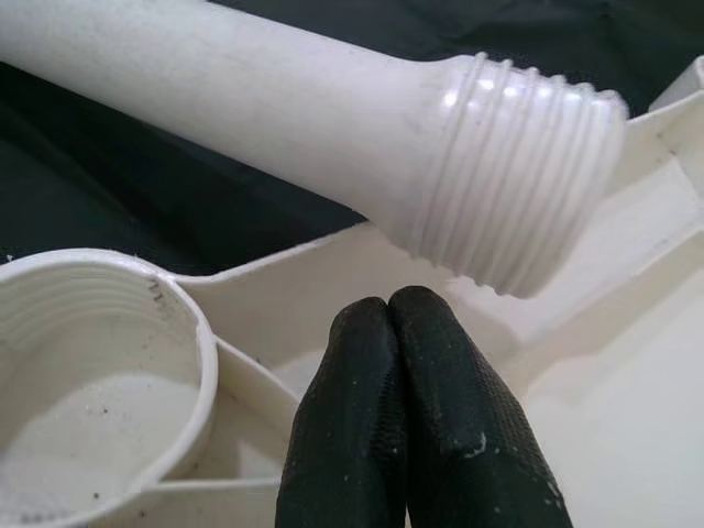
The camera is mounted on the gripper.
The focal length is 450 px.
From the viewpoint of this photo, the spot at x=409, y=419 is 0.065 metres away.
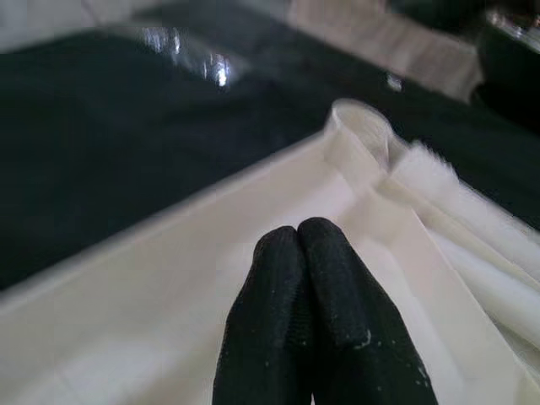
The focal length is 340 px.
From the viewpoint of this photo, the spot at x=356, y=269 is 0.068 metres away.
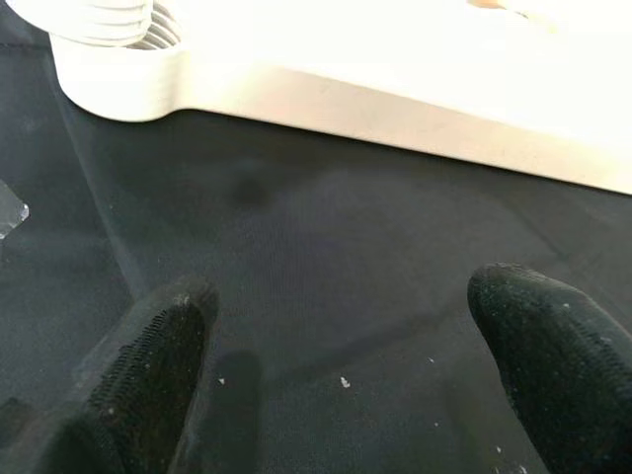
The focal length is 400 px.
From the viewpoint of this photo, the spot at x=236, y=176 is 0.211 metres away.
